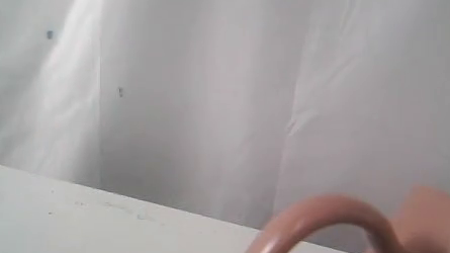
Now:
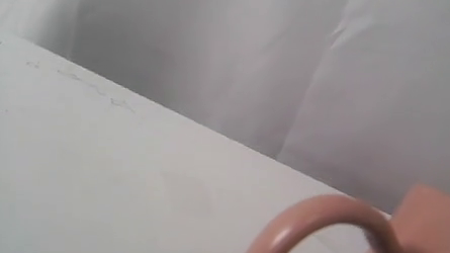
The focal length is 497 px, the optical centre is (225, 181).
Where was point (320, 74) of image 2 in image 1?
[287, 155]
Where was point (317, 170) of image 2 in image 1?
hidden
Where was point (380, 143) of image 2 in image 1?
[345, 196]
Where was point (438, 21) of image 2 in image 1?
[362, 104]
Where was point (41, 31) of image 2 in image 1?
[75, 163]
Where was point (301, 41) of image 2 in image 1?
[267, 135]
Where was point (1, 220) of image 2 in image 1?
out of view
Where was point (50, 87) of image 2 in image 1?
[95, 219]
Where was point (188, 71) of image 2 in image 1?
[189, 171]
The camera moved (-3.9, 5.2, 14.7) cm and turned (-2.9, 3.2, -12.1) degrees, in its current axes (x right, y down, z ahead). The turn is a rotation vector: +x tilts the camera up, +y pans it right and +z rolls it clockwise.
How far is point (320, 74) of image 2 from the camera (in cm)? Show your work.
Match in image 1: (287, 155)
Lens distortion: small
With the camera's turn undone = (287, 155) rotated by (2.9, -3.2, 12.1) degrees = (266, 141)
Shift in y = 141 - 74 = 67 px
Pixels from centre = 141 - 181 = -40 px
Depth = (focal length * move down - pixels from centre * move ahead) / shift = (497 * 5.2 - (-40) * 14.7) / 67 = (2584.4 - (-588)) / 67 = 3172.4 / 67 = 47.3 cm
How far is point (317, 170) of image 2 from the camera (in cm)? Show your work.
Match in image 1: hidden, so can't triangulate
Estimated depth ~ 51.3 cm
